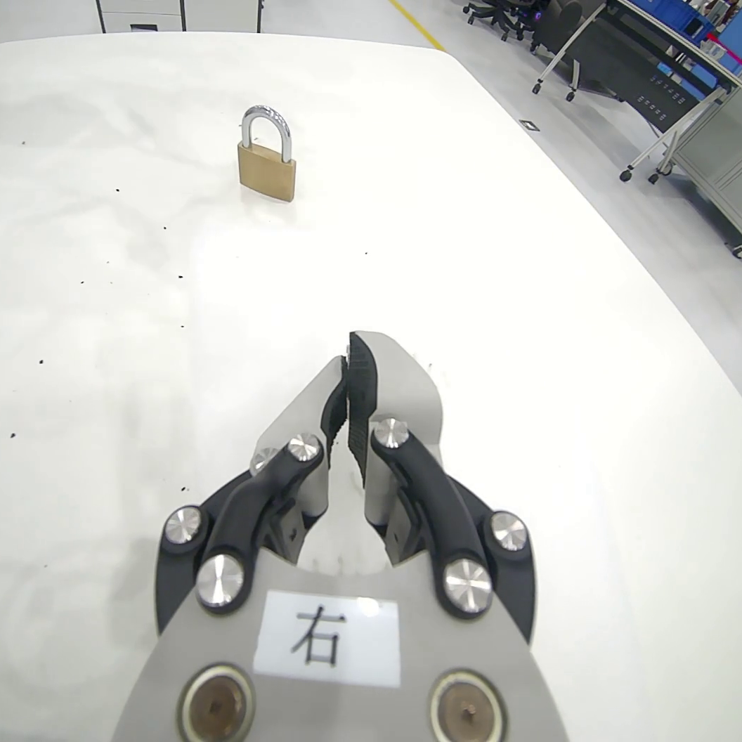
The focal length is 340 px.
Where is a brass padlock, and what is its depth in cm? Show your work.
Location: (266, 171)
Edge pixels: (266, 106), (266, 194)
Size in the image = 194 - 106 = 88 px
Actual size ≈ 6.0 cm
Depth = focal length × actual size / size in the image = 340 × 6.0 / 88 = 23.2 cm
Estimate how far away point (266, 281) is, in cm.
22.8
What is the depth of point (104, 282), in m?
0.21
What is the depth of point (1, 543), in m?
0.14
